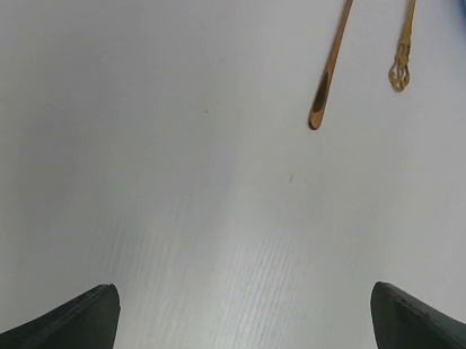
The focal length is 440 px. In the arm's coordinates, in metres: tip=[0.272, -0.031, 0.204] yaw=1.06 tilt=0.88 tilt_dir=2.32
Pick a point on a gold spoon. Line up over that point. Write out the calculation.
Gold spoon: pixel (398, 75)
Where the gripper would land: (158, 251)
Gap right in the image: about 0.207 m
Gap up in the image: about 0.147 m
Image right, in the arm's axes = (cos(yaw), sin(yaw)) = (cos(1.06), sin(1.06)) = (0.489, 0.872)
Image up, in the arm's axes = (-sin(yaw), cos(yaw)) = (-0.872, 0.489)
Move = gap right * image right + gap up * image up = 0.207 * (0.489, 0.872) + 0.147 * (-0.872, 0.489) = (-0.027, 0.252) m
New position = tip + move = (0.272, -0.031) + (-0.027, 0.252) = (0.245, 0.221) m
Distance to move = sqrt((-0.027)^2 + 0.252^2) = 0.253 m
Lined up before the move (within 0.02 m)? 0.253 >= 0.02, so no
